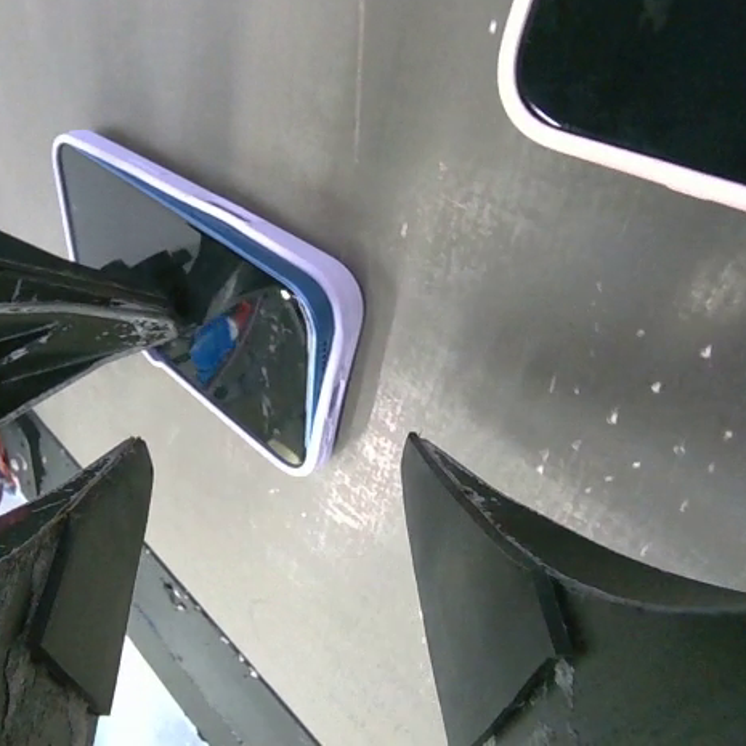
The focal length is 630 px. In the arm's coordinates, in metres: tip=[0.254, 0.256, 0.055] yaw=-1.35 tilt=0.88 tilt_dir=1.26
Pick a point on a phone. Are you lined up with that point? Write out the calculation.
Phone: pixel (267, 348)
Where the gripper would land if lowered vertically: (391, 390)
Error right in the picture ≈ -0.038 m
Error up in the picture ≈ 0.003 m
Picture right, in the arm's axes = (cos(yaw), sin(yaw)) = (cos(-1.35), sin(-1.35)) = (0.219, -0.976)
Picture up, in the arm's axes = (-sin(yaw), cos(yaw)) = (0.976, 0.219)
Move = error right × picture right + error up × picture up = -0.038 × (0.219, -0.976) + 0.003 × (0.976, 0.219) = (-0.005, 0.038) m
Goal = tip + move = (0.254, 0.256) + (-0.005, 0.038) = (0.249, 0.294) m
Length of the move = √((-0.005)² + 0.038²) = 0.038 m
Lined up (within 0.02 m)? 0.038 ≥ 0.02, so no
